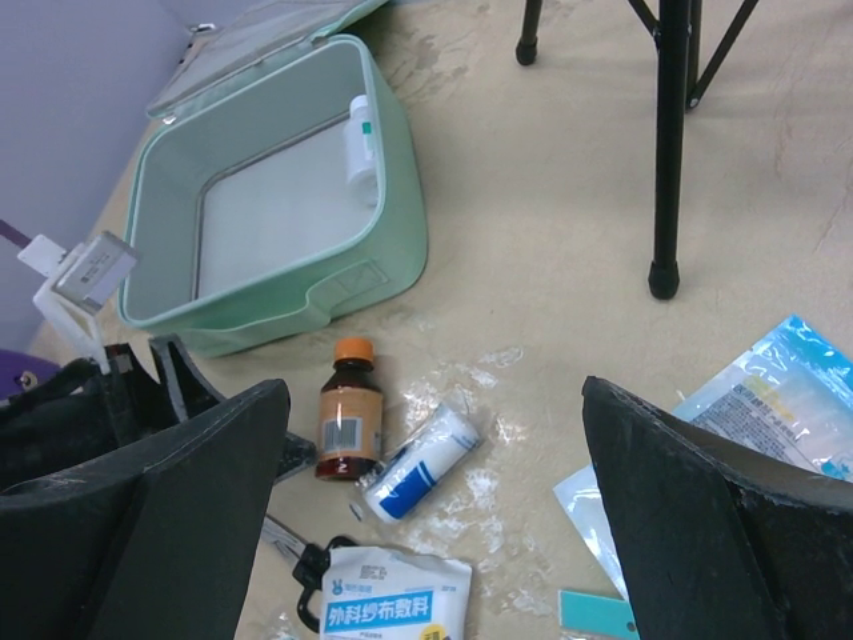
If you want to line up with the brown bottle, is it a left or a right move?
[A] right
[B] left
B
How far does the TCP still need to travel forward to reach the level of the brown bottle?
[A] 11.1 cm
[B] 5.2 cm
A
